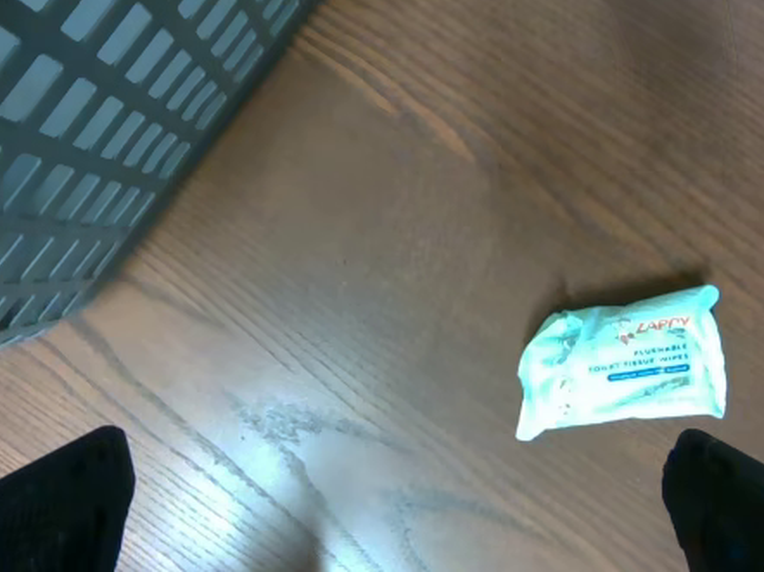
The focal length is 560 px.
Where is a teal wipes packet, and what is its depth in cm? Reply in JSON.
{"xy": [619, 362], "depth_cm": 33.7}
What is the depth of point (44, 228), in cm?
25.7
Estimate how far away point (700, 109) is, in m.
0.367
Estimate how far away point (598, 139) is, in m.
0.369
